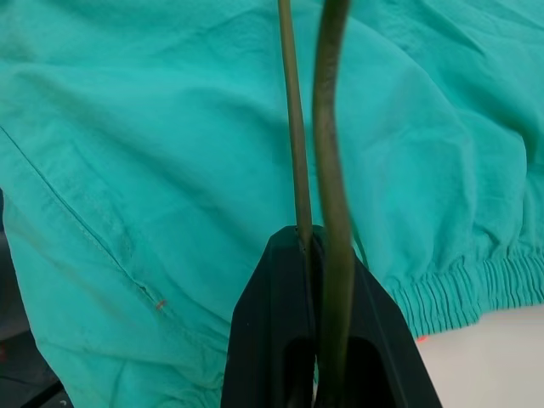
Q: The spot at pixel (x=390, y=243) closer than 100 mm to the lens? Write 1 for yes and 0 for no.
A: 0
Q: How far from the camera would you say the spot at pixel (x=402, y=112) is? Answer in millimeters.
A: about 134 mm
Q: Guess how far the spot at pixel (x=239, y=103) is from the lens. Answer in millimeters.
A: about 129 mm
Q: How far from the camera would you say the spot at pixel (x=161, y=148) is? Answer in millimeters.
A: about 129 mm
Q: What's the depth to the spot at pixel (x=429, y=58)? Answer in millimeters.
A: about 146 mm
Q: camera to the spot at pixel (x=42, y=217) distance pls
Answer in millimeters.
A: about 131 mm
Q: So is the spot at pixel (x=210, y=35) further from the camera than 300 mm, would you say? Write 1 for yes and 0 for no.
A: 0
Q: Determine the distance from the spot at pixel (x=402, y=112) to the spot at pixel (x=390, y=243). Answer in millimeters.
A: about 53 mm
